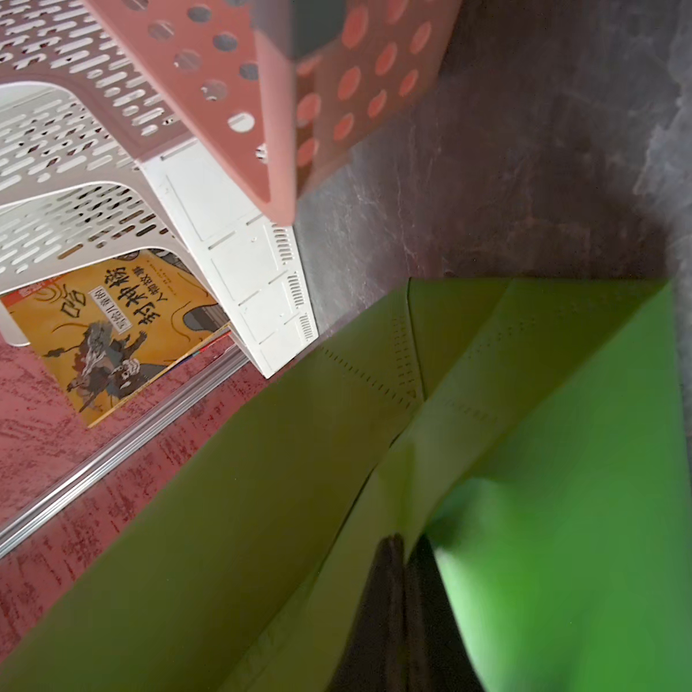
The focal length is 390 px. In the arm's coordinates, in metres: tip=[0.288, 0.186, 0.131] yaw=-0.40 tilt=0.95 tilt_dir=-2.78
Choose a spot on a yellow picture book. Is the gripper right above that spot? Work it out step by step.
Yellow picture book: at (112, 320)
Where the gripper would land: (642, 277)
Error right in the picture ≈ -0.337 m
Error up in the picture ≈ -0.214 m
Picture right, in the arm's axes = (cos(yaw), sin(yaw)) = (cos(-0.40), sin(-0.40)) = (0.921, -0.389)
Picture up, in the arm's axes = (-sin(yaw), cos(yaw)) = (0.389, 0.921)
Move = error right × picture right + error up × picture up = -0.337 × (0.921, -0.389) + (-0.214) × (0.389, 0.921) = (-0.394, -0.066) m
Goal = tip + move = (0.288, 0.186) + (-0.394, -0.066) = (-0.106, 0.120) m
Length of the move = √((-0.394)² + (-0.066)²) = 0.399 m
Lined up (within 0.02 m)? 0.399 ≥ 0.02, so no
